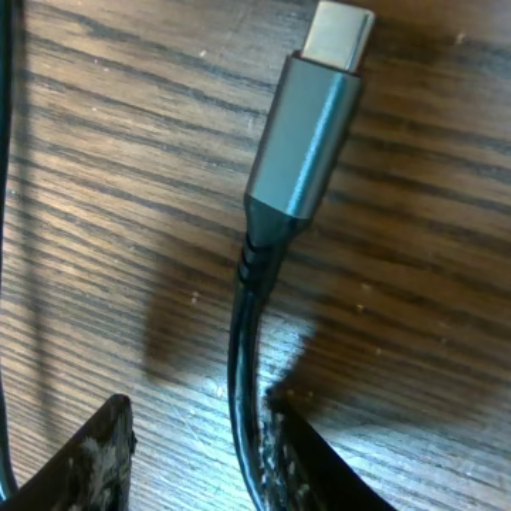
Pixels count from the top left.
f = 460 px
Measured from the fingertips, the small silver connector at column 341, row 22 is 7.6 centimeters away.
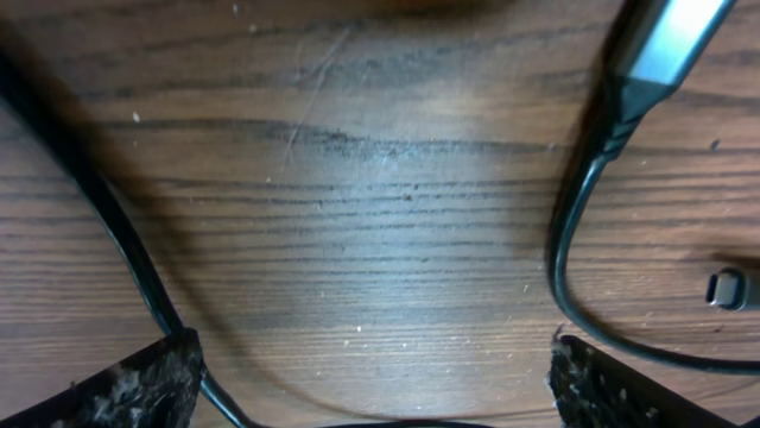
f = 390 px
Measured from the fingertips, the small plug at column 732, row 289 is 9.2 centimeters away.
